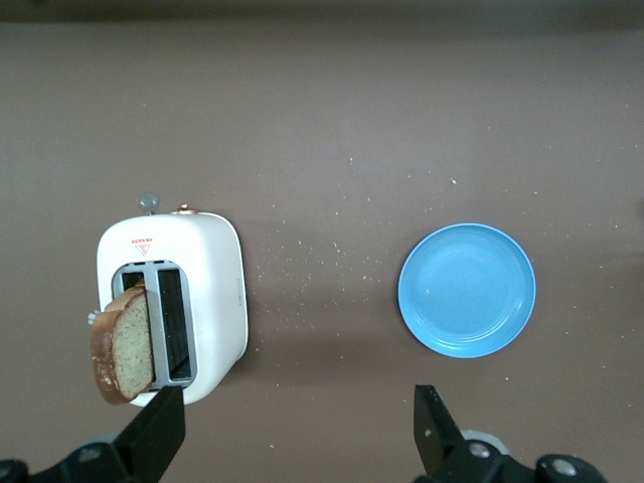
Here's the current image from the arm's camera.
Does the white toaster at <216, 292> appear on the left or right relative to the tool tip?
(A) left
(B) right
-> (A)
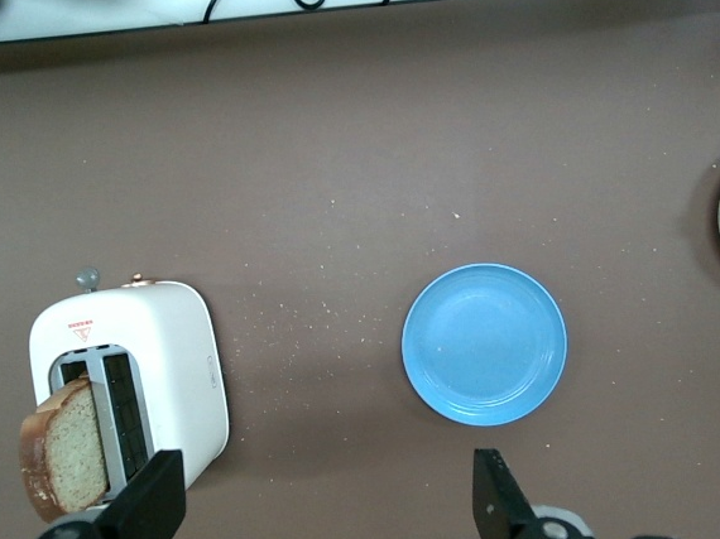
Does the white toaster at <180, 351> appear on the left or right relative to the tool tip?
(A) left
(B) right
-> (A)
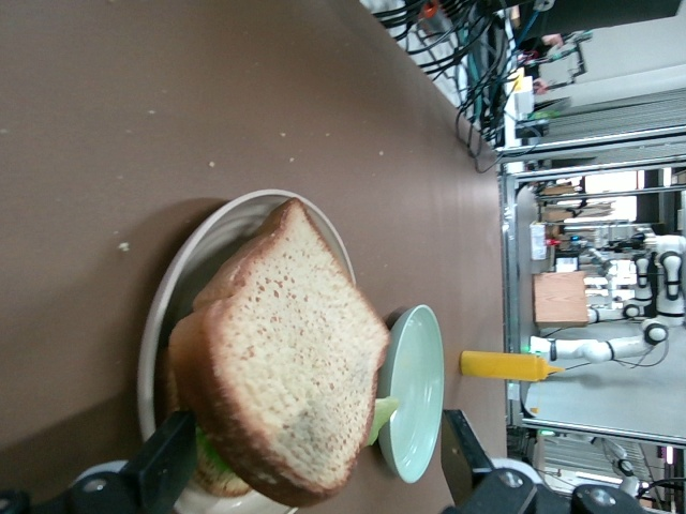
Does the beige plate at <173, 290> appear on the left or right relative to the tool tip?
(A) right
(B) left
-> (B)
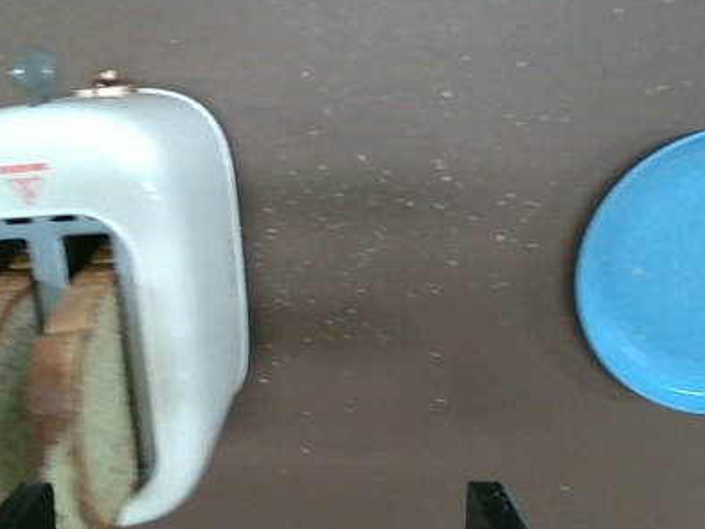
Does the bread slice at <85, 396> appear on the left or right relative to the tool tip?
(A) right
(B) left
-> (B)
